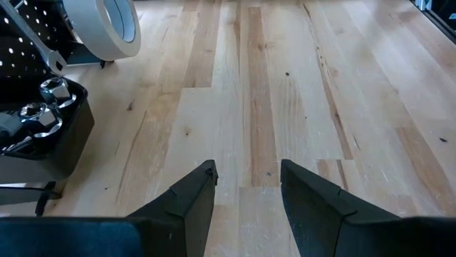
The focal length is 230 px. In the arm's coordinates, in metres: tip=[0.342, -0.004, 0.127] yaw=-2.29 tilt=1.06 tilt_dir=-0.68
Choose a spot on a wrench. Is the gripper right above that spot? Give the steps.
Wrench: pixel (55, 63)
Spot straight below the gripper: (252, 247)
Error right in the image: about -0.209 m
Error up in the image: about 0.168 m
Image right, in the arm's axes = (cos(yaw), sin(yaw)) = (cos(-2.29), sin(-2.29)) = (-0.659, -0.752)
Image up, in the arm's axes = (-sin(yaw), cos(yaw)) = (0.752, -0.659)
Move = error right * image right + error up * image up = -0.209 * (-0.659, -0.752) + 0.168 * (0.752, -0.659) = (0.264, 0.046) m
Goal = tip + move = (0.342, -0.004) + (0.264, 0.046) = (0.606, 0.042) m
Length of the move = sqrt(0.264^2 + 0.046^2) = 0.268 m
Lined up (within 0.02 m)? 0.268 >= 0.02, so no
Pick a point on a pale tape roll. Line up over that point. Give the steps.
Pale tape roll: pixel (110, 38)
Spot straight below the gripper: (252, 247)
Error right in the image: about -0.158 m
Error up in the image: about 0.209 m
Image right, in the arm's axes = (cos(yaw), sin(yaw)) = (cos(-2.29), sin(-2.29)) = (-0.659, -0.752)
Image up, in the arm's axes = (-sin(yaw), cos(yaw)) = (0.752, -0.659)
Move = error right * image right + error up * image up = -0.158 * (-0.659, -0.752) + 0.209 * (0.752, -0.659) = (0.261, -0.019) m
Goal = tip + move = (0.342, -0.004) + (0.261, -0.019) = (0.603, -0.023) m
Length of the move = sqrt(0.261^2 + (-0.019)^2) = 0.262 m
Lined up before moving (within 0.02 m)? 0.262 >= 0.02, so no
